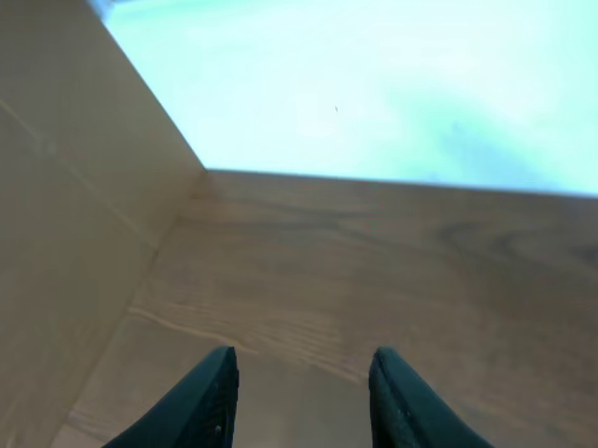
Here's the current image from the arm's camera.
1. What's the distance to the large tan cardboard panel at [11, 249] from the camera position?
0.57m
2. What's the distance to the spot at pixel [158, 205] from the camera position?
0.81m
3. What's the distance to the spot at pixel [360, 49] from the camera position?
0.54m
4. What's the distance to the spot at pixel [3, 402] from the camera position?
0.58m
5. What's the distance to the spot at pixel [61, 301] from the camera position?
0.65m
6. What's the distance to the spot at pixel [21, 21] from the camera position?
0.55m
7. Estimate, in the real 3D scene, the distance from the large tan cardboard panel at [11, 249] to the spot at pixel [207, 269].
0.30m
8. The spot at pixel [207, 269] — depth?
0.76m
